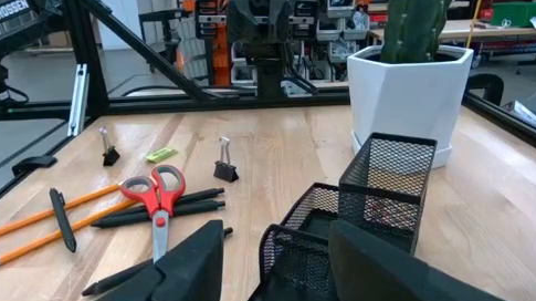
lateral offset of the red-handled scissors at pixel (157,195) from the gripper fingers in cm?
10.6 centimetres to the left
Tell me the sideways distance I'd have to cover to line up with the black clip at pixel (226,170). (Unit: cm)
3.2 centimetres to the left
Compute the distance along the gripper's forward axis from the finger tips to the red-handled scissors at pixel (157,195). (Unit: cm)
~27.4 centimetres
How far is the black clip at pixel (226,170) beyond where the jaws currently end, along the gripper axis in cm?
~34.3 centimetres
